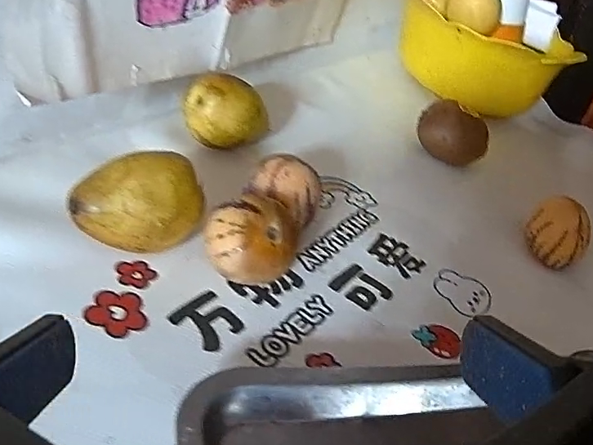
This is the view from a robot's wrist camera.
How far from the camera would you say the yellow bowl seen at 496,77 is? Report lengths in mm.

560 millimeters

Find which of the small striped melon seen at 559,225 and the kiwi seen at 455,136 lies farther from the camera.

the kiwi

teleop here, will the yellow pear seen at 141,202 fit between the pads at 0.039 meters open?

no

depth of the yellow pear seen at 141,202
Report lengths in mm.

297 millimeters

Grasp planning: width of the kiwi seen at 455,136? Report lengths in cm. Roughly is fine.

6 centimeters

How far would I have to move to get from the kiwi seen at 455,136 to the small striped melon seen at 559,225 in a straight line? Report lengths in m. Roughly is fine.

0.12 meters

